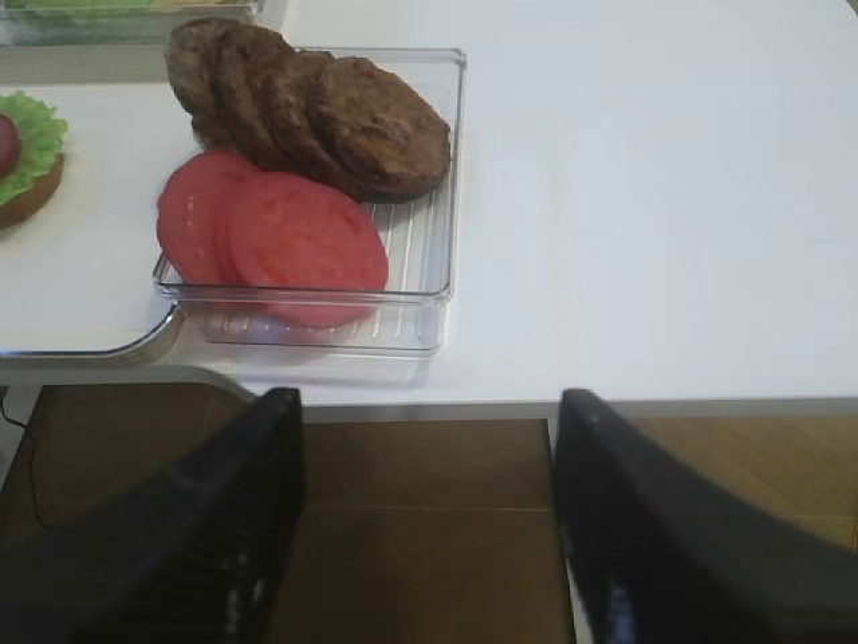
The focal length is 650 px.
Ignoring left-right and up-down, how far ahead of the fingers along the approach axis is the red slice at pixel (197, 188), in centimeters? 20
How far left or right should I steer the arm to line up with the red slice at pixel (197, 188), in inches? left 4
